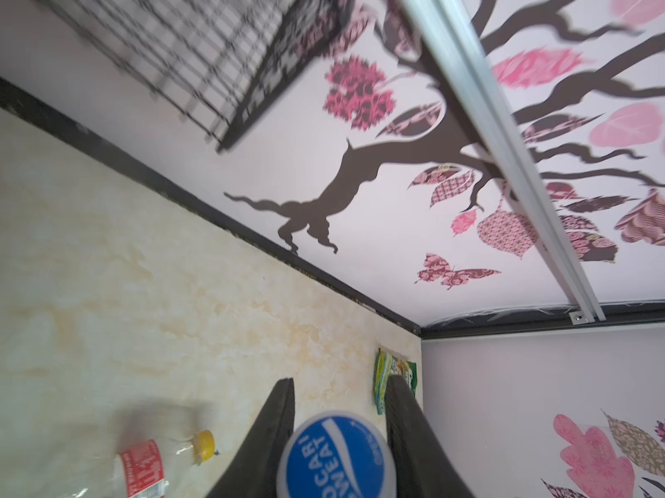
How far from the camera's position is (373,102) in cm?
31.5

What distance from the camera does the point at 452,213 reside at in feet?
1.53

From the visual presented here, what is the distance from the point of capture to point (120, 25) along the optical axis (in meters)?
0.28

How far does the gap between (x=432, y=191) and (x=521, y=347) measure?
560 mm

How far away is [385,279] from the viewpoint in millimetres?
707

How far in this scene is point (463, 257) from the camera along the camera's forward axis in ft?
1.91

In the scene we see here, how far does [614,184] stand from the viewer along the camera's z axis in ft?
1.17

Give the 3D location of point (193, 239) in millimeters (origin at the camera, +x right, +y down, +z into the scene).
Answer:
(-220, -15, 442)

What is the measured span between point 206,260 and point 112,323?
0.461 ft

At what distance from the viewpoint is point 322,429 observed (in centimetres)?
7.7

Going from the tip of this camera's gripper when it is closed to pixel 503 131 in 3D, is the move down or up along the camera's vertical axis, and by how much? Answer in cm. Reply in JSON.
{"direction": "up", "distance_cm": 15.7}

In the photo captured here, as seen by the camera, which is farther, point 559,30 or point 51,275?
point 51,275

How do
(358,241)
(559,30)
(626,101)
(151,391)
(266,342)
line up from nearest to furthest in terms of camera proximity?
(559,30)
(626,101)
(151,391)
(266,342)
(358,241)

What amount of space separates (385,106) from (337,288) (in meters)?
0.43

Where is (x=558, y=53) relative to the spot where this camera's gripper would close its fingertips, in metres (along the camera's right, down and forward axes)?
(0.206, -0.214, 0.147)

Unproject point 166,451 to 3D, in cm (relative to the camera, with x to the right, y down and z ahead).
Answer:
(-20.4, 23.2, 35.4)

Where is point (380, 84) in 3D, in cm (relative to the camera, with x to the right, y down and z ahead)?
(5.3, -16.8, 29.6)

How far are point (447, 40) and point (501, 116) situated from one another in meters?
0.09

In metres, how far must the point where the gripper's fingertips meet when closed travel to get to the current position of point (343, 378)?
0.55

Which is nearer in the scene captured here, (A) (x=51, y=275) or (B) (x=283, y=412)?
(B) (x=283, y=412)

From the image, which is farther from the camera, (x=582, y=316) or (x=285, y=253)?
(x=582, y=316)

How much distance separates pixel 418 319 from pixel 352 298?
302mm

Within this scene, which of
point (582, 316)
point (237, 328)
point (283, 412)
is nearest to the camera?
point (283, 412)

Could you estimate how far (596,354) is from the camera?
0.63 m

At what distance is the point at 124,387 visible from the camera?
1.125ft

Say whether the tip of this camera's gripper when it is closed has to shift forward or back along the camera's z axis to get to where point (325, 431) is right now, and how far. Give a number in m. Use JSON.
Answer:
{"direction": "back", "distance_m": 0.020}

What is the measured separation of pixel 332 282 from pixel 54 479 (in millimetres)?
490
